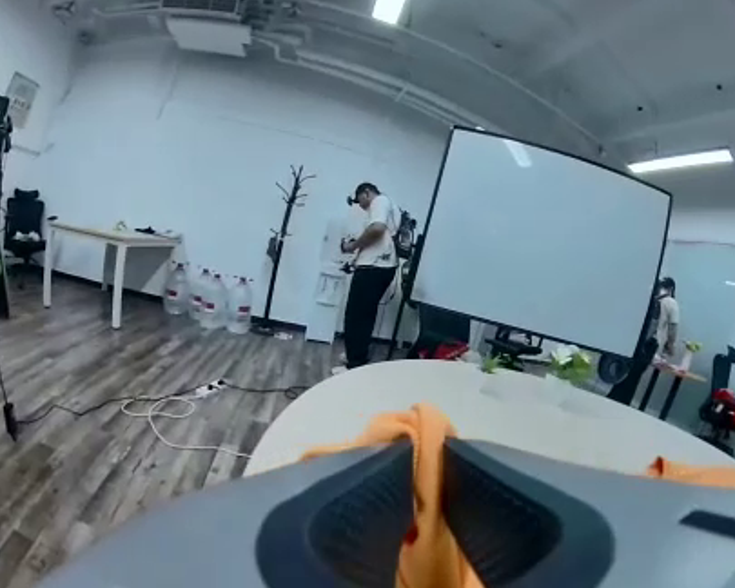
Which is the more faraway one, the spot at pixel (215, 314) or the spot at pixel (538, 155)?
As for the spot at pixel (215, 314) and the spot at pixel (538, 155), the farther away is the spot at pixel (215, 314).
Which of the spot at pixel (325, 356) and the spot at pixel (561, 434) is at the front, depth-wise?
In this photo, of the spot at pixel (325, 356) and the spot at pixel (561, 434), the one closer to the camera is the spot at pixel (561, 434).
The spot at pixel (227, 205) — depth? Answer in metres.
The photo places the spot at pixel (227, 205) at a depth of 2.81 m.
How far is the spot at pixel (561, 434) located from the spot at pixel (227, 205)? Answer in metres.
The Euclidean distance from the spot at pixel (561, 434) to the spot at pixel (227, 205) measures 3.28 m.
